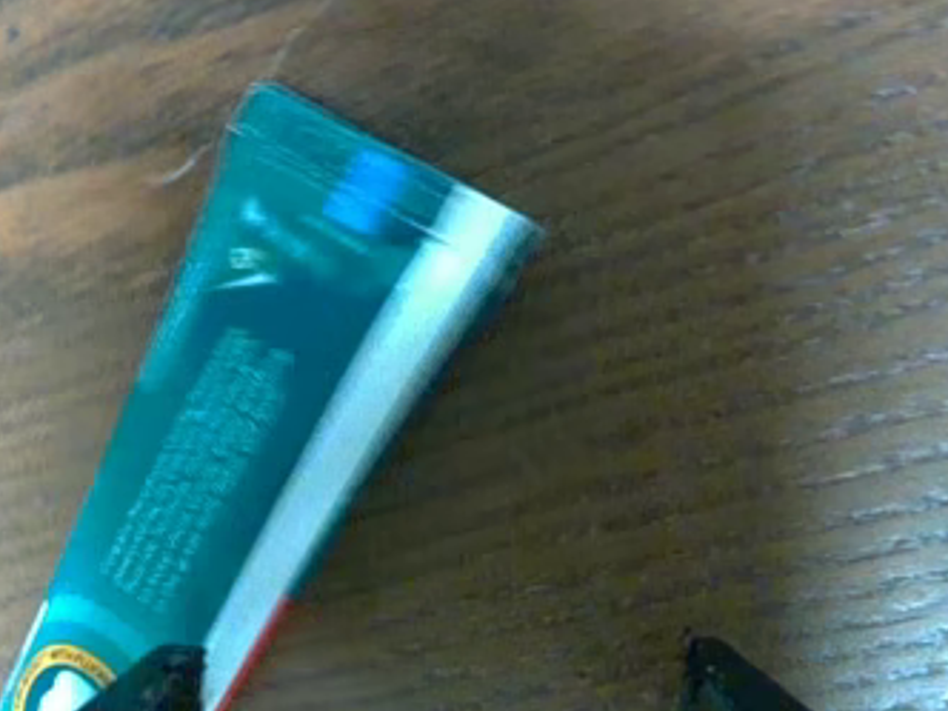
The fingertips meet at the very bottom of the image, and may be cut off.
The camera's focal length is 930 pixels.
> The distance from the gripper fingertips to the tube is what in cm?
4 centimetres
